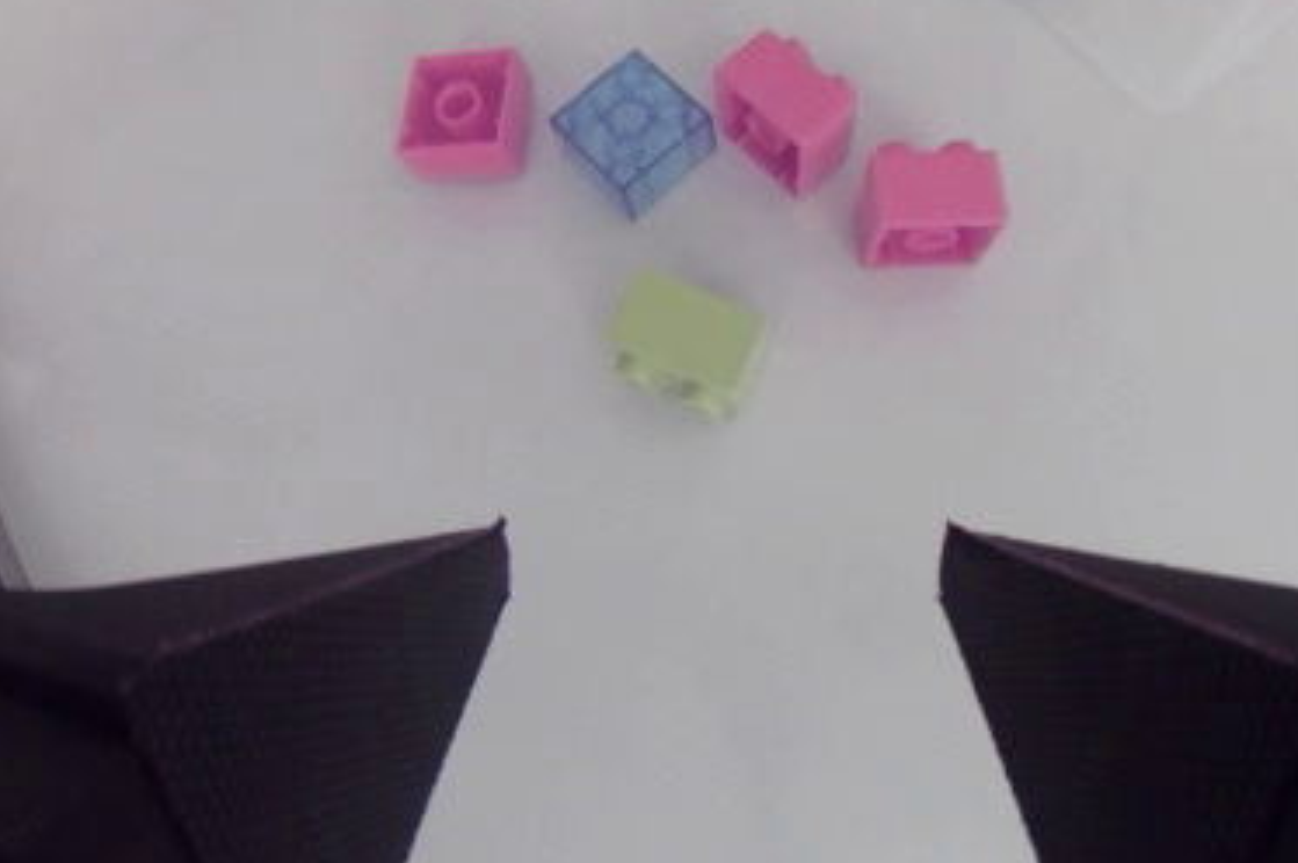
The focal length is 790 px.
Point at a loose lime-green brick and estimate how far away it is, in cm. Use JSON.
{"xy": [690, 339], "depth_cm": 17.1}
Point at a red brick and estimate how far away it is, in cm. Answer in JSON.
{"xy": [930, 200], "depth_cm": 17.6}
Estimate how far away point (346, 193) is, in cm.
21.9
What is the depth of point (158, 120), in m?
0.232
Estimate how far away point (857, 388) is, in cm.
19.8
